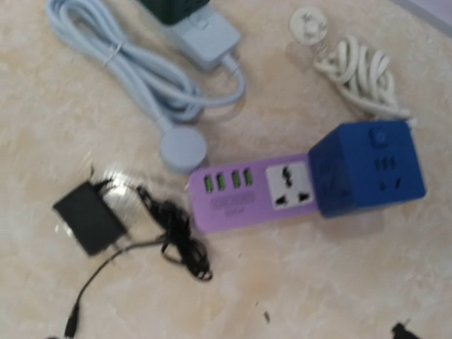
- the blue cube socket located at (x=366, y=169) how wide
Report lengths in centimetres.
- About 7.8 centimetres.
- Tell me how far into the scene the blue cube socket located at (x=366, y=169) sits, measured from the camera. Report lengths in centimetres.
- About 22.8 centimetres.
